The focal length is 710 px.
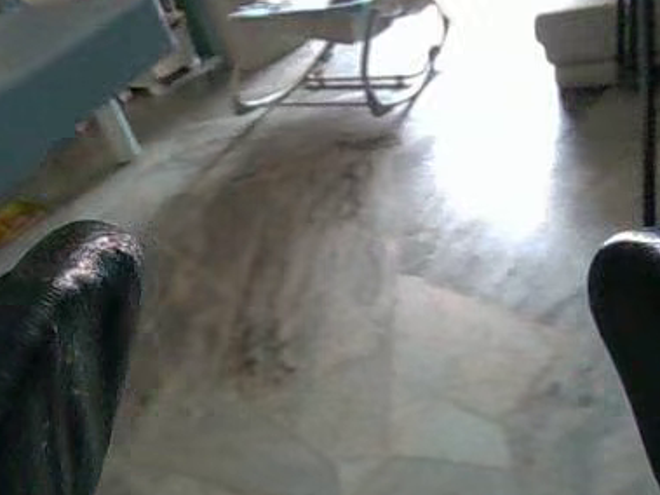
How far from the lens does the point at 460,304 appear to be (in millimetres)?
1203

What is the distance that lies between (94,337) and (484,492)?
3.007 ft

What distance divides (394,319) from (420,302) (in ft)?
0.189

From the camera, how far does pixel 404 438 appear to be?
1010 mm

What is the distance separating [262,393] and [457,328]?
1.093ft

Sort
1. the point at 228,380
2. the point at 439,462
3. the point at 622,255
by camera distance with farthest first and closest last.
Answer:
the point at 228,380
the point at 439,462
the point at 622,255

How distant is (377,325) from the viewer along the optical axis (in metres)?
1.210

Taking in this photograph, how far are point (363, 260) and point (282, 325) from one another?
210 mm

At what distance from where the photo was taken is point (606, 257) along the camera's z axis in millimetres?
95

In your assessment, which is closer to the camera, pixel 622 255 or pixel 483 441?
pixel 622 255

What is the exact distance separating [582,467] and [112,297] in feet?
3.075

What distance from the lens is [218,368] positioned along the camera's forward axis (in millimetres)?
1212

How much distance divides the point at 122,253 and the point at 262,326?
3.925 ft

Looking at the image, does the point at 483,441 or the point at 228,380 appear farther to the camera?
the point at 228,380

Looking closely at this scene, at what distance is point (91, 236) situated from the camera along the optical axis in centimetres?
8.9

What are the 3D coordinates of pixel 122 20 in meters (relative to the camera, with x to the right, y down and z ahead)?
(-0.130, -0.143, 0.438)

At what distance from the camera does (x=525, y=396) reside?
3.339 ft

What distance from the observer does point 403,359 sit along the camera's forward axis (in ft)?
3.714

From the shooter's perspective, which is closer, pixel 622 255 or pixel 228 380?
pixel 622 255

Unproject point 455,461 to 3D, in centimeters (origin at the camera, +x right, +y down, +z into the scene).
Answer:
(16.9, 28.7, 96.0)

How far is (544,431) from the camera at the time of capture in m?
0.966

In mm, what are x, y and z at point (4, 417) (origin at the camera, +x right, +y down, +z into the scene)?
(-28, 14, 60)

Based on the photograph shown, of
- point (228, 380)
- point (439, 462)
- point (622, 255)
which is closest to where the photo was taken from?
point (622, 255)
